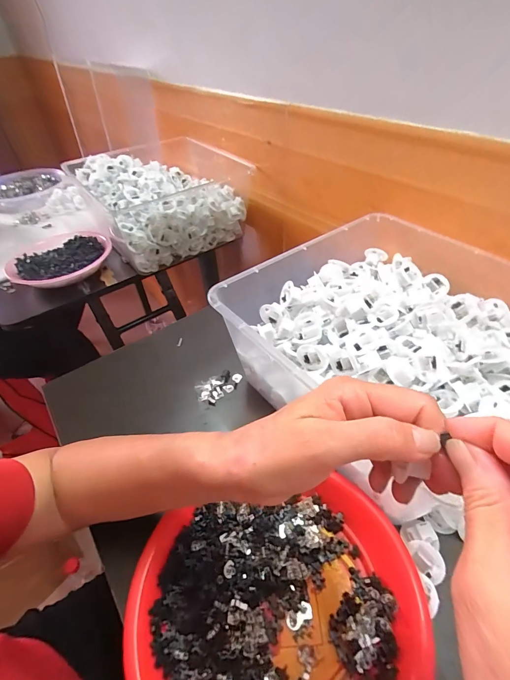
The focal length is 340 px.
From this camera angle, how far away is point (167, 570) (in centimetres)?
29.6

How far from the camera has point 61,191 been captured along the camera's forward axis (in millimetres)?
860

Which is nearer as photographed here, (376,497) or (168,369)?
(376,497)

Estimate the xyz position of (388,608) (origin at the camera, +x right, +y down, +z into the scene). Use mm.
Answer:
(107, 216, 274)

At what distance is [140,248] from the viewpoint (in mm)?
617

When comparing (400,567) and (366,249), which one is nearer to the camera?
(400,567)

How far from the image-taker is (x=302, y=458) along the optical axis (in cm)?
16.5

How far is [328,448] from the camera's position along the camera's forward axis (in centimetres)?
16.2

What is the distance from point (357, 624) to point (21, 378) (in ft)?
3.053

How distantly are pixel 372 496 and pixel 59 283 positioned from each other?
59.4 cm

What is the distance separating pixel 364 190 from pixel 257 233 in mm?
313

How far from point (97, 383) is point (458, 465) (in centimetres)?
46.5

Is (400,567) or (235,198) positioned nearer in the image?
(400,567)

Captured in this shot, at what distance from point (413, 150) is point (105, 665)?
2.456 feet

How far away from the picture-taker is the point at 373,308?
0.387 metres

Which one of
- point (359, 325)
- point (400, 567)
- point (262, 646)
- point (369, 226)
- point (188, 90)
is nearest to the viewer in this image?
point (262, 646)

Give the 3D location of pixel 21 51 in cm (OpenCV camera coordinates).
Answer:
(-90.8, -112.5, 132.7)

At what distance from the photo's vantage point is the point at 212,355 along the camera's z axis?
50.5 centimetres

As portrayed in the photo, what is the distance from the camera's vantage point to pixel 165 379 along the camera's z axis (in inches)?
19.90

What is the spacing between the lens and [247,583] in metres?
0.285

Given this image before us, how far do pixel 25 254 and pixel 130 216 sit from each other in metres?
0.237

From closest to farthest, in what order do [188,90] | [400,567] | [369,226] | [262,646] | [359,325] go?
[262,646] → [400,567] → [359,325] → [369,226] → [188,90]

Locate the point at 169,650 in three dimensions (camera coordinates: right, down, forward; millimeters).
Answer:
(-66, 239, 262)
